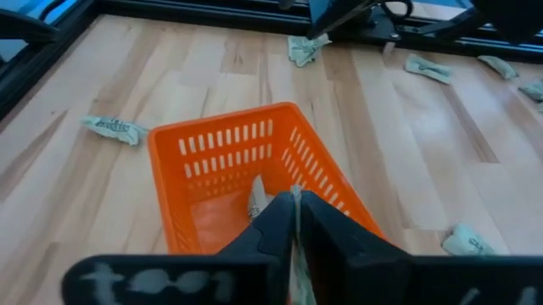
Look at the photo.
**Question:** What's the z-distance of the spot at (x=417, y=271) from the camera? Report lengths in cm.
**Answer:** 3.5 cm

**Question:** Roughly how far is the spot at (x=372, y=105) from the spot at (x=316, y=68) in the actual scene? Report lengths in cm.
**Answer:** 8.9 cm

**Question:** Give me the depth of the spot at (x=144, y=195). Report lengths in cm.
**Answer:** 21.8 cm

